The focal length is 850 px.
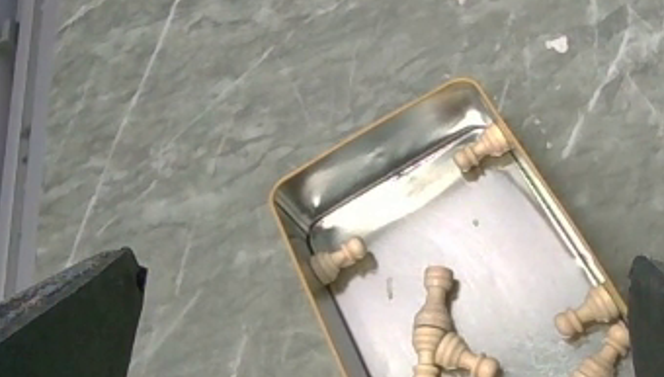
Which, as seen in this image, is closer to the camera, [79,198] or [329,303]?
[329,303]

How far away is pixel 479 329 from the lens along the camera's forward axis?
0.392 m

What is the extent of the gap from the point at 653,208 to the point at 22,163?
1.335 feet

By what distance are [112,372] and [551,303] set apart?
280 mm

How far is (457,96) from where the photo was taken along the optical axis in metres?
0.414

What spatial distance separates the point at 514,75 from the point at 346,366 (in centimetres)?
18.3

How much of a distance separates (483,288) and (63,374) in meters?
0.300

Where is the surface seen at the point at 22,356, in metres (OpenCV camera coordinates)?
(-0.039, 0.021, 0.110)

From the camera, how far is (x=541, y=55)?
446 millimetres

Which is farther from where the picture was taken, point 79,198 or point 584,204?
point 79,198

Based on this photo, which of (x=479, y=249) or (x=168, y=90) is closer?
(x=479, y=249)

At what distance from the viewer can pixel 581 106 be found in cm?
42.4

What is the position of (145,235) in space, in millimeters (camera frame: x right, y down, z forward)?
(-104, 26, 492)

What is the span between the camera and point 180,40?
21.74 inches

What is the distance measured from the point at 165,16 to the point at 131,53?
3.3 cm

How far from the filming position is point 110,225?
0.505 metres

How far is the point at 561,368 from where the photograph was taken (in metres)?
0.370

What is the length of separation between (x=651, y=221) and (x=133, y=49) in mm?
348

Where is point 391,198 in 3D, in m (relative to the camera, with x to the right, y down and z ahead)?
(0.032, 0.005, 0.439)

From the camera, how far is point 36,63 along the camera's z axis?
623 millimetres

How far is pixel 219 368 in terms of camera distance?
0.436m
